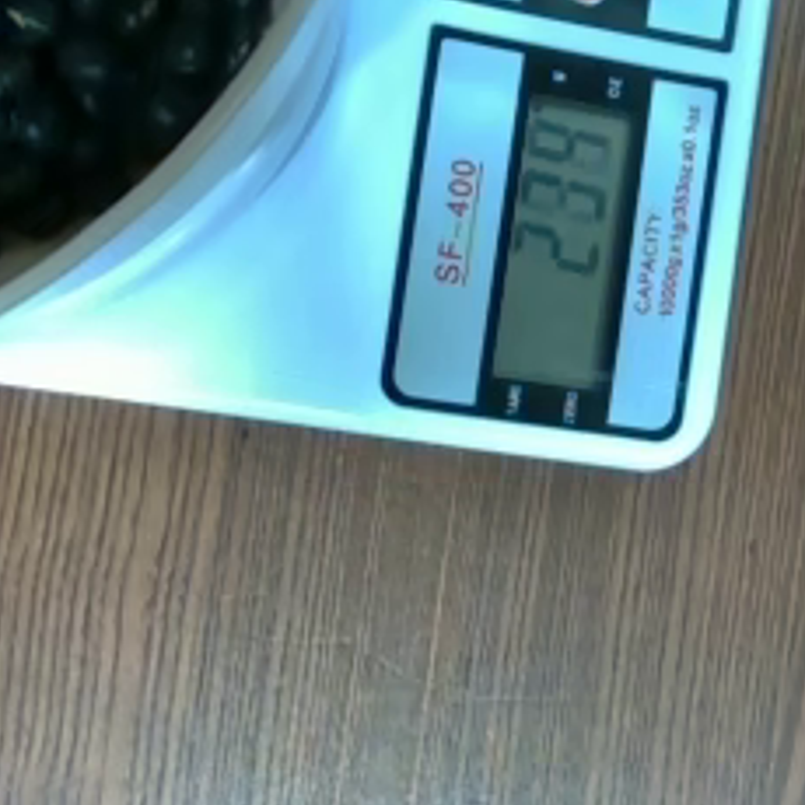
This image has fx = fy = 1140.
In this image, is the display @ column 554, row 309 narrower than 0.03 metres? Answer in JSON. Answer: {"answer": true}
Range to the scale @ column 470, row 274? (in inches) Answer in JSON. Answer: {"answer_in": 8.0}
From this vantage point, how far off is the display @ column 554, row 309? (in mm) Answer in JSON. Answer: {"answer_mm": 205}
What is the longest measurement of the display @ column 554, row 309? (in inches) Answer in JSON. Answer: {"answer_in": 2.0}
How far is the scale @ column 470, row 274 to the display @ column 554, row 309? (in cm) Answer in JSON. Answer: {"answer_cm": 1.6}
